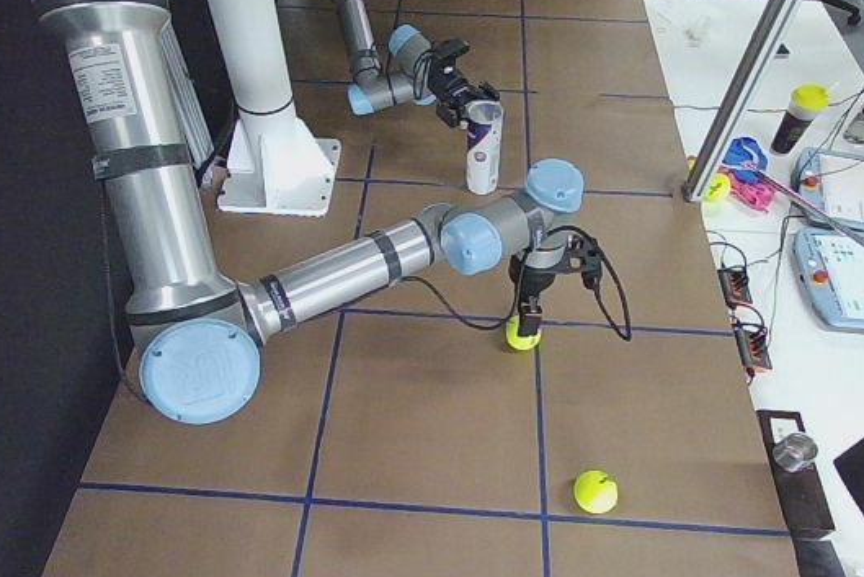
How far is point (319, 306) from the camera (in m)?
0.825
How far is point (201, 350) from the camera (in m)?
0.607
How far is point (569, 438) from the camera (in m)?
1.087
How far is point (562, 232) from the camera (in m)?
0.830
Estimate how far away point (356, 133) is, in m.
1.584
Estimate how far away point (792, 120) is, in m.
1.653
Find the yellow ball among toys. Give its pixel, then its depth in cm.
(717, 188), 154.6 cm
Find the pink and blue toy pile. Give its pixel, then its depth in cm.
(750, 180), 160.6 cm
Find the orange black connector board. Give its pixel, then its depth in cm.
(750, 332), 129.4 cm
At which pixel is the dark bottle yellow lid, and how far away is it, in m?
(806, 98), 1.560 m
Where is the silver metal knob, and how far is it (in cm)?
(792, 453), 107.9 cm
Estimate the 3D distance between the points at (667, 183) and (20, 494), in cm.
150.2
